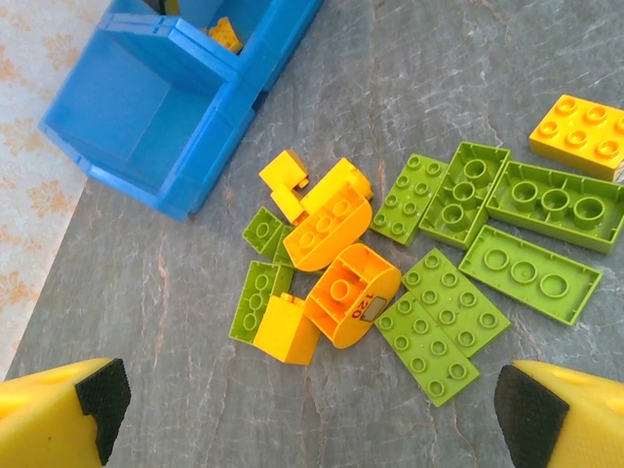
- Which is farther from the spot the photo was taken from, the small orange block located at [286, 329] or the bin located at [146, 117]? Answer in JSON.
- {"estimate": "bin"}
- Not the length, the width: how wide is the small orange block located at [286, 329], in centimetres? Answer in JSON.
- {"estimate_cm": 4.3}
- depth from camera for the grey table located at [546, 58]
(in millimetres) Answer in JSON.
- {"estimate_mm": 259}
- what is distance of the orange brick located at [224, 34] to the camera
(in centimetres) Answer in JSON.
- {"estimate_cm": 46.6}
